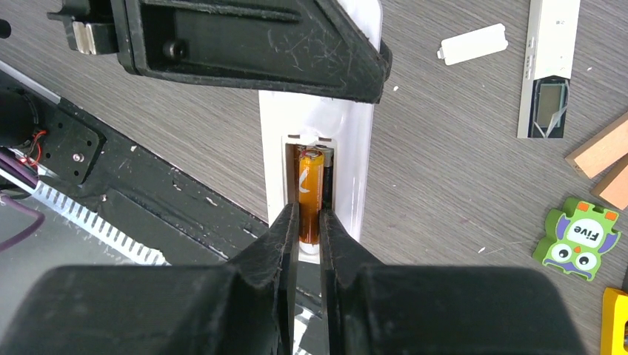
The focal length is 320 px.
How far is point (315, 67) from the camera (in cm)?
11.0
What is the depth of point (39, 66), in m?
0.364
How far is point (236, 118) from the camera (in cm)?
34.1
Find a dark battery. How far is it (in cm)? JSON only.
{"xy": [328, 171], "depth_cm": 14.1}
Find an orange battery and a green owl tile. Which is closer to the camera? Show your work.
Orange battery: at (312, 157), depth ≈ 13.1 cm
Green owl tile: at (580, 238), depth ≈ 29.4 cm
Compare the depths: 13.1 < 29.4
Closer: orange battery
